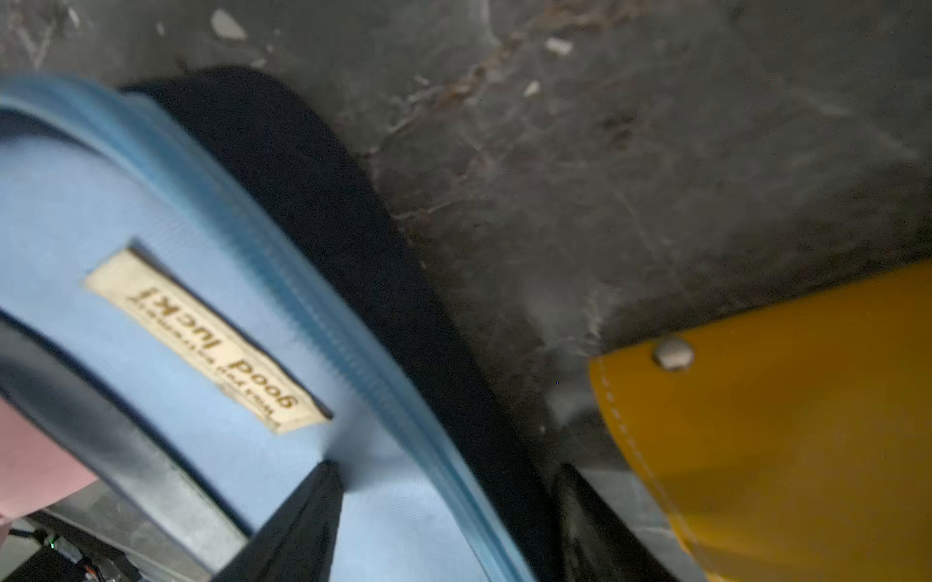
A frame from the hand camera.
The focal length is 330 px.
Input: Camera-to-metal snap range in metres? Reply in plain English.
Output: It's roughly 0.06 meters from the lens.
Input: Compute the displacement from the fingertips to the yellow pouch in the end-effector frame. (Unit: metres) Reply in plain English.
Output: 0.06 meters right, 0.04 meters up and 0.02 meters back from the fingertips.
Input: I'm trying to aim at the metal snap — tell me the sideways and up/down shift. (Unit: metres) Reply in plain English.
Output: Just 0.04 meters right and 0.05 meters up.
